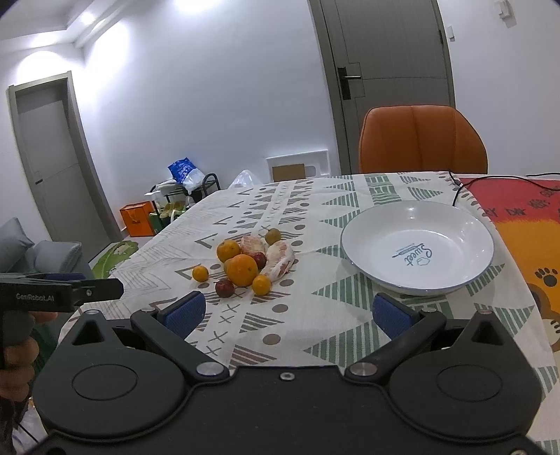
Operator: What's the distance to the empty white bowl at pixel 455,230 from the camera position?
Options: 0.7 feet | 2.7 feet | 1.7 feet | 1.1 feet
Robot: 1.1 feet
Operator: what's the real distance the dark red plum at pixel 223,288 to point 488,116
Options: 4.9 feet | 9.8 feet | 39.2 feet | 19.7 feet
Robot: 4.9 feet
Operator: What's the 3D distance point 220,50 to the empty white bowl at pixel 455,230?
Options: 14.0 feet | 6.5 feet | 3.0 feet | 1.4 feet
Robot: 6.5 feet
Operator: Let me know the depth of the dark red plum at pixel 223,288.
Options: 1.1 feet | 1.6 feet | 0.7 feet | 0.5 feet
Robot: 1.1 feet
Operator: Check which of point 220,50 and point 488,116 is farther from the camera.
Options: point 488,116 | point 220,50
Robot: point 220,50
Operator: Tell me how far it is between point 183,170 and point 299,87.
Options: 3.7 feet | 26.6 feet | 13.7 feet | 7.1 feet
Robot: 3.7 feet
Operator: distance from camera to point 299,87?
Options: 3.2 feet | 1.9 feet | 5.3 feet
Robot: 5.3 feet
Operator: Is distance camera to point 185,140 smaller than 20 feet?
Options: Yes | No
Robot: Yes
